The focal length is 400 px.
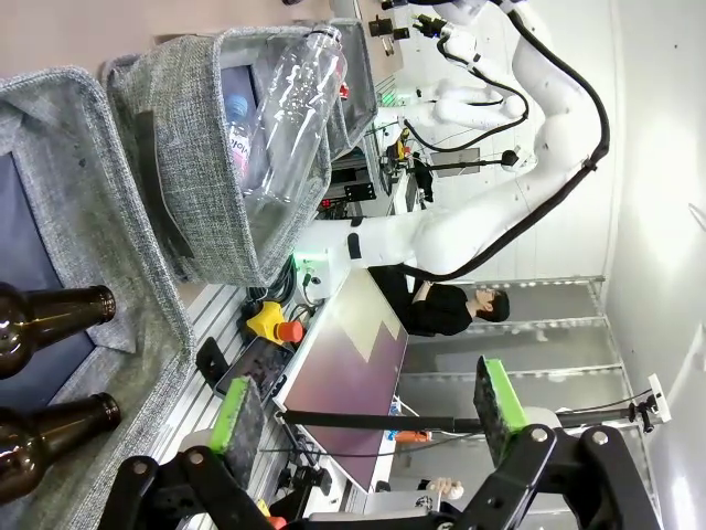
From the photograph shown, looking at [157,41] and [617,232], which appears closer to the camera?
[157,41]

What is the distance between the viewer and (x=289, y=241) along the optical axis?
41.5 cm

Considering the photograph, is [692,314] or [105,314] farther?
[692,314]

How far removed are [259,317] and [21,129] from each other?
1.813 feet

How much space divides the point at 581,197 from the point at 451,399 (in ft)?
6.79

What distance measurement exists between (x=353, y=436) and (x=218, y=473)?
2.872 ft

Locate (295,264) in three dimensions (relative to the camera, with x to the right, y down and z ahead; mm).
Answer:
(-127, -14, 868)

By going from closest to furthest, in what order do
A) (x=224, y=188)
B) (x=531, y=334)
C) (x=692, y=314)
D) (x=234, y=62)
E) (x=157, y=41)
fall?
1. (x=224, y=188)
2. (x=157, y=41)
3. (x=234, y=62)
4. (x=692, y=314)
5. (x=531, y=334)

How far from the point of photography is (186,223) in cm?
29.9

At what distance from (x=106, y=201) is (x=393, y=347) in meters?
1.10

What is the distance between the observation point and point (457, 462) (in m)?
2.58

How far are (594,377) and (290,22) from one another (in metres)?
3.27

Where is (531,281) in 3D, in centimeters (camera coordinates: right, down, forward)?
(181.3, 10.3, 380.5)

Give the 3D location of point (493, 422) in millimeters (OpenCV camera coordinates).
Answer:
(43, 46, 112)

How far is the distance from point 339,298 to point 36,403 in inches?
34.11

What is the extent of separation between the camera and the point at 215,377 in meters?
0.61

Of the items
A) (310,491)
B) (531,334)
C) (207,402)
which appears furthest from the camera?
(531,334)

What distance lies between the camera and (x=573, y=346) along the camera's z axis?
3.12 metres

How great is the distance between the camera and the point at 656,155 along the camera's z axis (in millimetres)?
2177

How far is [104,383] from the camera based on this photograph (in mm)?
255

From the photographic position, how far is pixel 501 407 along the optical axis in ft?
0.35

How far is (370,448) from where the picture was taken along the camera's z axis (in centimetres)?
93.1

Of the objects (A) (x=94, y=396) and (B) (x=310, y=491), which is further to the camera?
(B) (x=310, y=491)
